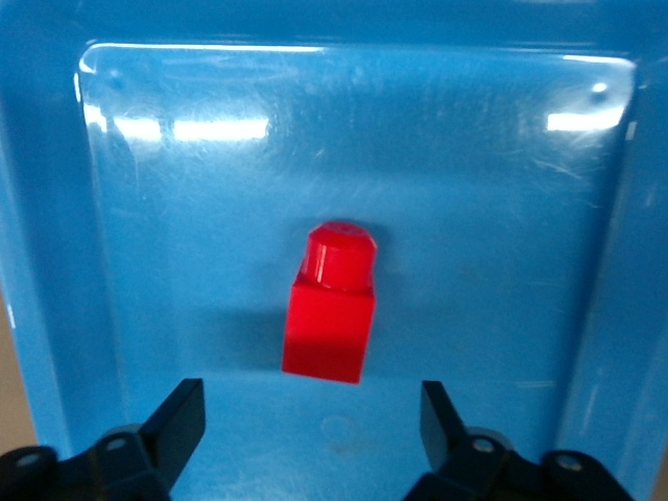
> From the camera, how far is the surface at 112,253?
6.8 inches
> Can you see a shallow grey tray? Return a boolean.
false
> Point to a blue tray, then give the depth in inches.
501,209, 6.4 inches
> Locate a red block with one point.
331,311
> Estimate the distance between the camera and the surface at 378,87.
5.9 inches
